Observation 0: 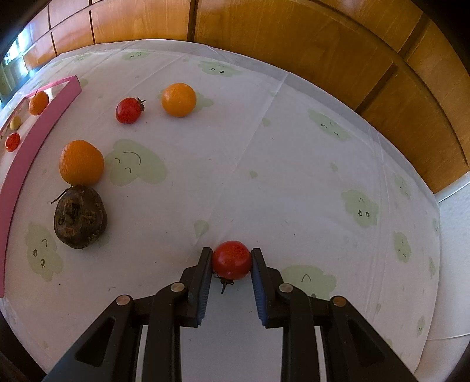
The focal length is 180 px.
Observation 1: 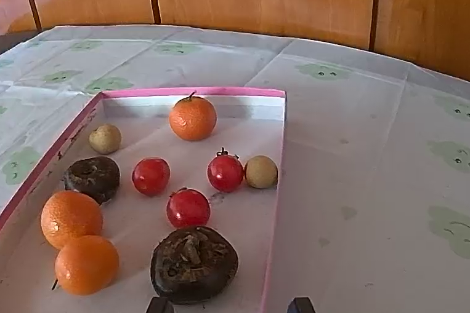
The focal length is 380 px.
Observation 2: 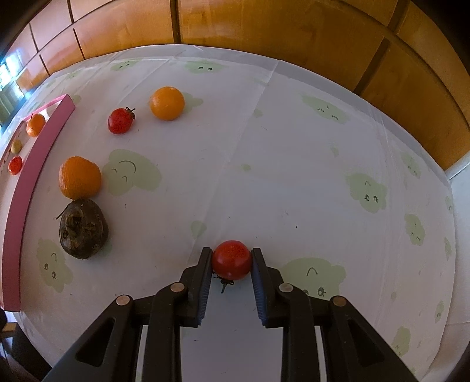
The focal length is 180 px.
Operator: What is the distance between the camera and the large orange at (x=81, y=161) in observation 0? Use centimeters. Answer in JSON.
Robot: {"value_cm": 9.6}
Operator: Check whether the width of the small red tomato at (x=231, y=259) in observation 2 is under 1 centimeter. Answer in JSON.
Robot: {"value": false}
